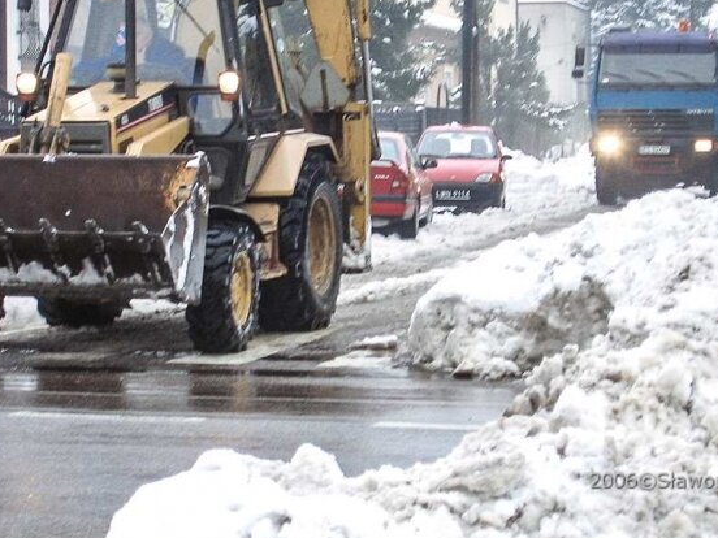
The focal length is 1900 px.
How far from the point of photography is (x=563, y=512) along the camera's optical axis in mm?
5542

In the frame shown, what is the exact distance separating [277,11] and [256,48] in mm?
859

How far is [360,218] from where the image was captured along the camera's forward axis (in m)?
15.9

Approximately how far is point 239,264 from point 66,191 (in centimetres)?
134

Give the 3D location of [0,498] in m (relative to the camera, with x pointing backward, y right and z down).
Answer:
(-7.61, -1.43, 0.92)

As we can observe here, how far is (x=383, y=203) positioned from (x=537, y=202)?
13389 millimetres

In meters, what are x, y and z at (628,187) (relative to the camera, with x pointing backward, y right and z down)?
(-36.34, 5.17, -1.56)

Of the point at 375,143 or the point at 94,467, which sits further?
the point at 375,143

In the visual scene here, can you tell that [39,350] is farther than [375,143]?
No

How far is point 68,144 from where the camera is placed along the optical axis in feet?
42.2

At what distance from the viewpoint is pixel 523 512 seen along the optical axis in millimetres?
5545

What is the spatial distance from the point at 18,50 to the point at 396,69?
16.0 m

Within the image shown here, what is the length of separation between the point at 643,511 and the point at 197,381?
6286 mm

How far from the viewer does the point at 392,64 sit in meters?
49.6

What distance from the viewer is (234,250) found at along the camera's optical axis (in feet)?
41.5

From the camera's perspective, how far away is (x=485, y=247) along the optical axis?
995 inches

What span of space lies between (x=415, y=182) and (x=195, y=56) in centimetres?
1283

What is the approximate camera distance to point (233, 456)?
19.7 feet

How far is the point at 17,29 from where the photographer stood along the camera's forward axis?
35.1 meters

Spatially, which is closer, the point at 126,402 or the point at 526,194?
the point at 126,402

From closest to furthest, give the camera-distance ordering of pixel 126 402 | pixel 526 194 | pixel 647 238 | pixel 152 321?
pixel 126 402 → pixel 647 238 → pixel 152 321 → pixel 526 194

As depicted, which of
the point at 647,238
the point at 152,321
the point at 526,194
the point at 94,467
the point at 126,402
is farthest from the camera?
the point at 526,194

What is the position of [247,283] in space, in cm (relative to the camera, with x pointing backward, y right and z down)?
(-1303, -76, 10)
